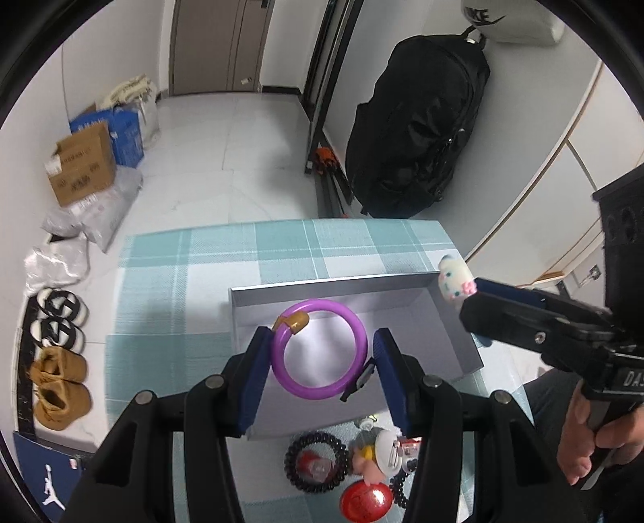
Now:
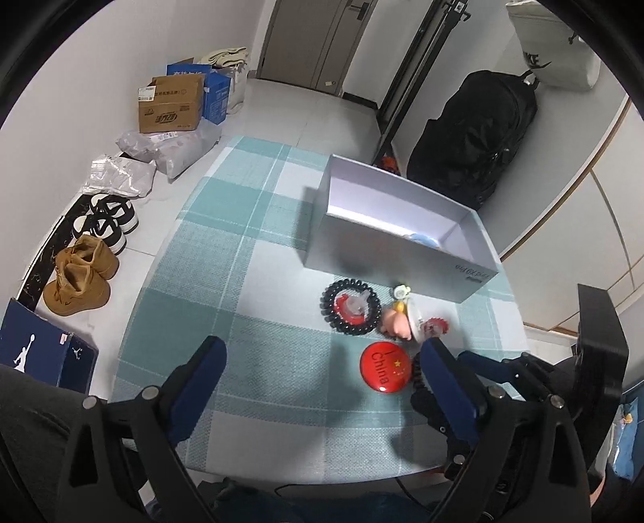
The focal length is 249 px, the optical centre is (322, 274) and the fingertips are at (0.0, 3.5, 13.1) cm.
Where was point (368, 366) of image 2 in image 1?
[348, 509]
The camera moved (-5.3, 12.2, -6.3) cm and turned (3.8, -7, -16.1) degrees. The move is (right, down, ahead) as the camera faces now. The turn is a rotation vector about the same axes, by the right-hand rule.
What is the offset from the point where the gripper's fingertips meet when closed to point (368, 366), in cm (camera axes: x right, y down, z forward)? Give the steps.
Match in image 1: (348, 509)
Lens distortion: too large to triangulate
Depth ~ 17.6 cm
Right of the camera ~ 3.5 cm
Down from the camera ~ 6.9 cm
Offset = (right, down, depth) - fingertips = (3.5, 6.9, 17.6) - (0.0, 3.5, 13.1) = (3.5, 3.4, 4.5) cm
Between the fingers? no
